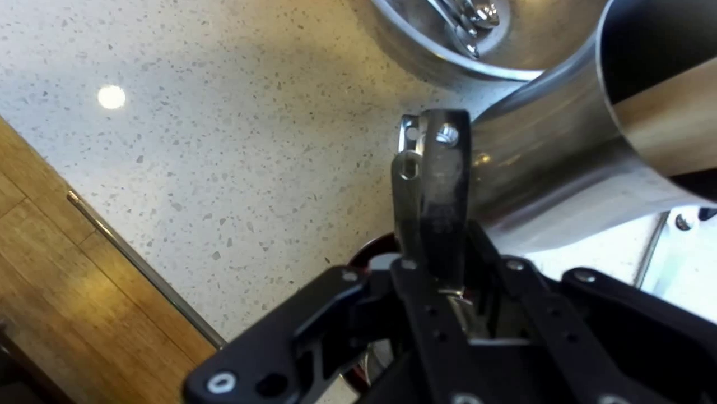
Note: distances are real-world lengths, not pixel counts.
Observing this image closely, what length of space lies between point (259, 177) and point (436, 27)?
0.166m

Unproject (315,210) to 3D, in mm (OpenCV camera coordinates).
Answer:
(-29, 4, 257)

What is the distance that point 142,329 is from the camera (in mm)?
1080

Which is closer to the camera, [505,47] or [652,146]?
[652,146]

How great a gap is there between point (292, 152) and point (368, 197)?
5.6 centimetres

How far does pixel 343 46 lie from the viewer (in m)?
0.283

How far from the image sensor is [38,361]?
1.030m

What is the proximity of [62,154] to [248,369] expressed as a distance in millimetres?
228

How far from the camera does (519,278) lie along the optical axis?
119 millimetres

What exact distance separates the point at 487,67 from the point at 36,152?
0.260 metres

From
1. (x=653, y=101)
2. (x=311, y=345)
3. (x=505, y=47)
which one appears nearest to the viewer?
(x=311, y=345)

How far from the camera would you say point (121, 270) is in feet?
3.608

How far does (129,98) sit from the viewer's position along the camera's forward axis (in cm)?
25.4

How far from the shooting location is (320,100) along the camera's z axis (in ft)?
0.894

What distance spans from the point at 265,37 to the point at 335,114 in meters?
0.070

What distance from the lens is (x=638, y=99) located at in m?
0.151

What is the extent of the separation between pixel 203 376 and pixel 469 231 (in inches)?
4.13

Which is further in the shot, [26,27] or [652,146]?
[26,27]

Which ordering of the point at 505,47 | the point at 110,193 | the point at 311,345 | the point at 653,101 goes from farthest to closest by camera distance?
the point at 505,47 > the point at 110,193 > the point at 653,101 > the point at 311,345

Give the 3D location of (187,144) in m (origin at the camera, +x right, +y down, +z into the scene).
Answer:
(-0.107, -0.036, 0.253)

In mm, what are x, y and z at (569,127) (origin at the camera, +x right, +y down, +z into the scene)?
(71, -26, 140)

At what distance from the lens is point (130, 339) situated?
1.071 meters

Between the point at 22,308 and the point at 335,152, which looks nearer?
the point at 335,152
